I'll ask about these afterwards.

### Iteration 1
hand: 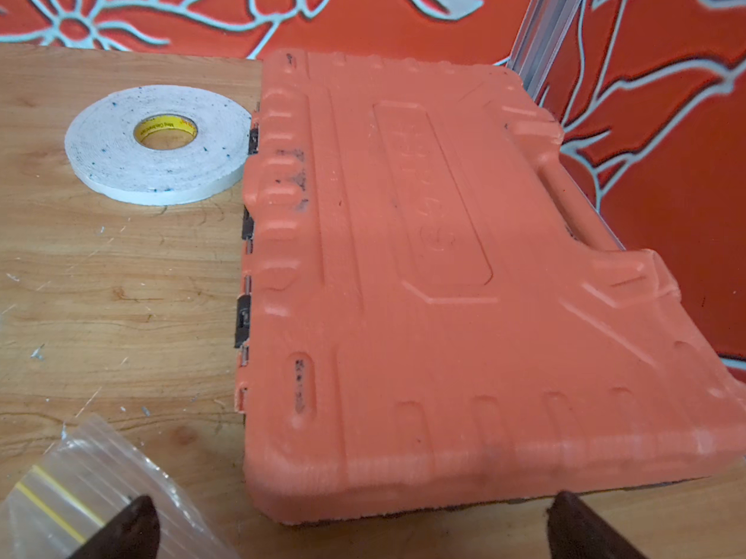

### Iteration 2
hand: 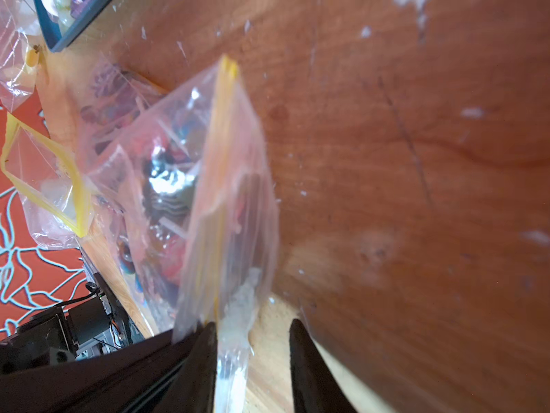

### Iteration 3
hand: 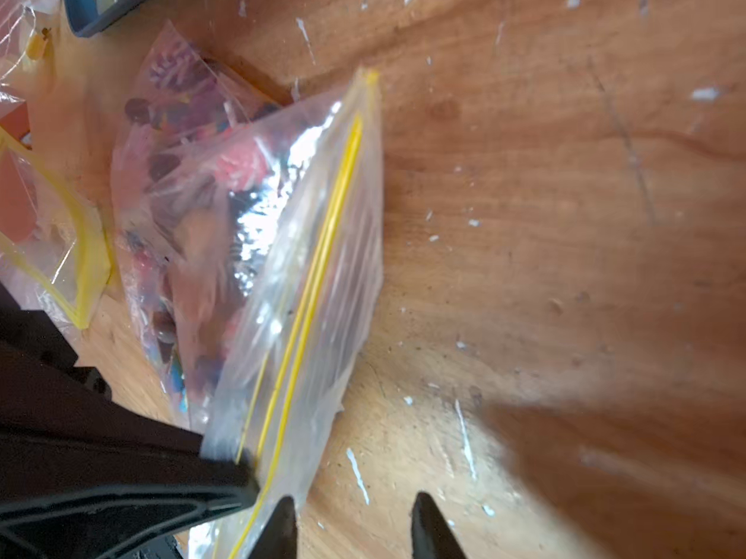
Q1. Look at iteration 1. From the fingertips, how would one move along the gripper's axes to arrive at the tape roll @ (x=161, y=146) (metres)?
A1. 0.142 m left, 0.045 m up and 0.235 m forward.

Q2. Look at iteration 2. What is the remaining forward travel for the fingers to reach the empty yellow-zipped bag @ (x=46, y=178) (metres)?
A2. 0.211 m.

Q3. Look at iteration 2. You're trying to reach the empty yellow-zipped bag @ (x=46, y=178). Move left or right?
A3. Left.

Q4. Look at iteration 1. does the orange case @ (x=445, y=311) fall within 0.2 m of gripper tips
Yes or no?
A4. Yes.

